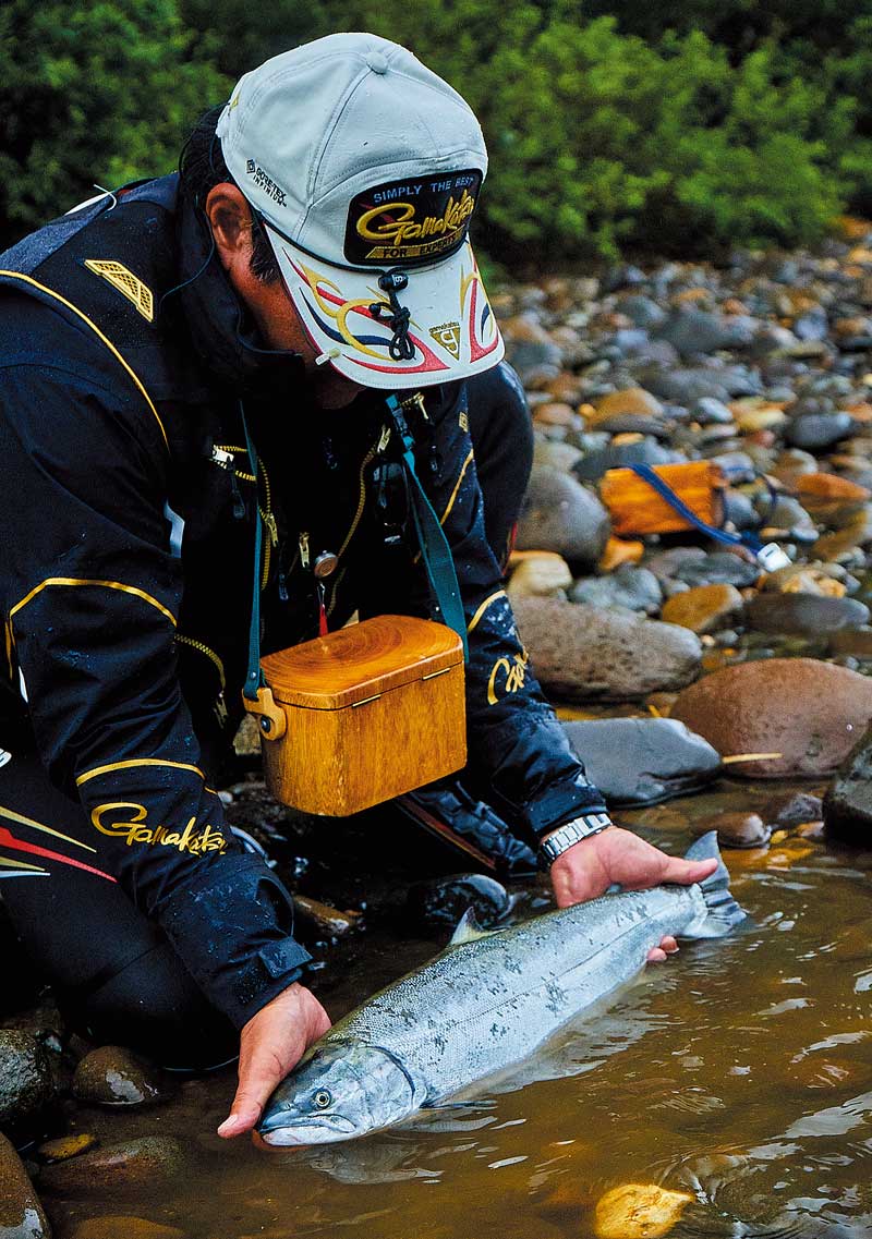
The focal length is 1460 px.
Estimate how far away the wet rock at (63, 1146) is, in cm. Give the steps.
Edges: (37, 1155), (96, 1139)
Real size ≈ 13.0 cm
Size in pixels = √((96 - 37)² + (1155 - 1139)²) = 61 px
Distance from the camera = focal length · real size / size in pixels = 1460 · 13.0 / 61 = 311.1 cm
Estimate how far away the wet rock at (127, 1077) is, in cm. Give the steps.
Edges: (74, 1069), (169, 1091)
Real size ≈ 22.3 cm
Size in pixels = √((169 - 74)² + (1091 - 1069)²) = 98 px
Distance from the camera = focal length · real size / size in pixels = 1460 · 22.3 / 98 = 332.2 cm
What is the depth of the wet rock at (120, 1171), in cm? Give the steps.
Edges: (41, 1187), (184, 1153)
Real size ≈ 30.3 cm
Size in pixels = √((184 - 41)² + (1187 - 1153)²) = 147 px
Distance from the camera = focal length · real size / size in pixels = 1460 · 30.3 / 147 = 300.9 cm
